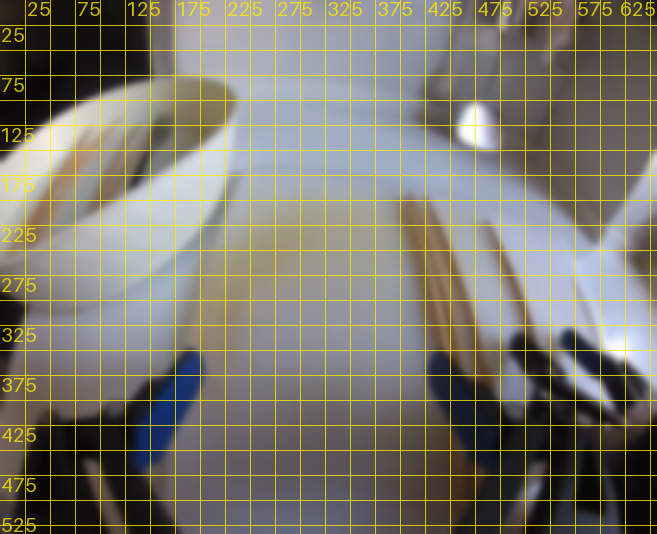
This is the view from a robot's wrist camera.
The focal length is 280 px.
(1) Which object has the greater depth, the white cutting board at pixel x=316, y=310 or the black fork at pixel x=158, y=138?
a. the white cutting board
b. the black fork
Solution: b.
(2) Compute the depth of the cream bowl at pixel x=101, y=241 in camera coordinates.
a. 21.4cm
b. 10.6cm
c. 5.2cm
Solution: b.
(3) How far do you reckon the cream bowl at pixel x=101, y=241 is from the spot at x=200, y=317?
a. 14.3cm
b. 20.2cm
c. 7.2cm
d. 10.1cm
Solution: c.
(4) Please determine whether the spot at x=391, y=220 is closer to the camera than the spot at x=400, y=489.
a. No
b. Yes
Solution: a.
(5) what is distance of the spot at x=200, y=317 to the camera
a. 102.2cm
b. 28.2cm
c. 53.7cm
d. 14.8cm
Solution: d.
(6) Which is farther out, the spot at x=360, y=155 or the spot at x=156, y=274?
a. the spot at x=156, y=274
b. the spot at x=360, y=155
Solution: b.
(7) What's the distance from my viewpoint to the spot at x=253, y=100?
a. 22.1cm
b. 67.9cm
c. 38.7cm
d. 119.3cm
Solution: c.
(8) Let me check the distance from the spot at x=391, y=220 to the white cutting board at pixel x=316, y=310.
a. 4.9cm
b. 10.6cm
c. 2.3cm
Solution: b.
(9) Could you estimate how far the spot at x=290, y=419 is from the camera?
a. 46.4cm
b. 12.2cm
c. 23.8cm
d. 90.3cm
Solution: b.
